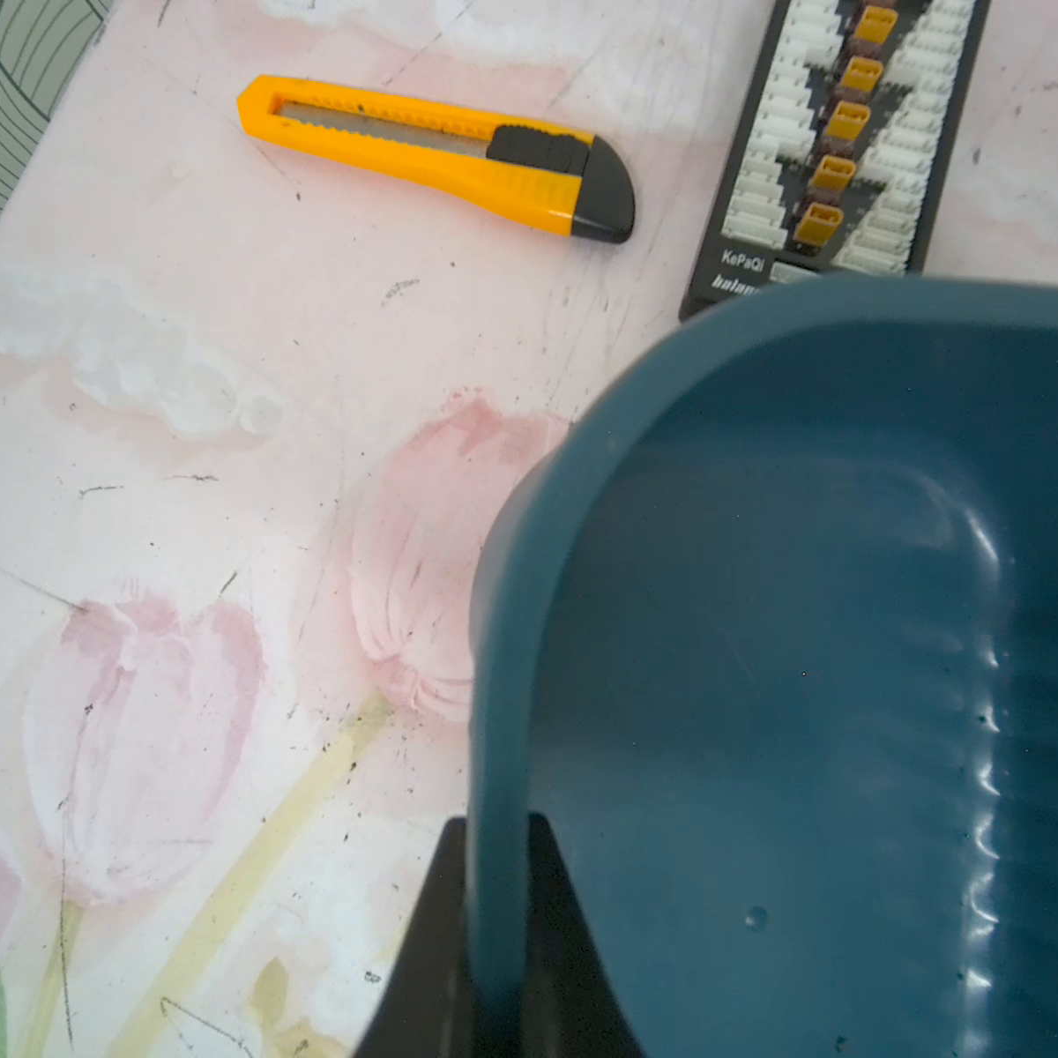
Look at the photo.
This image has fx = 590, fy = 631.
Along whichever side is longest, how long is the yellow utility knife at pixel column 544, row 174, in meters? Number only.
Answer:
0.159
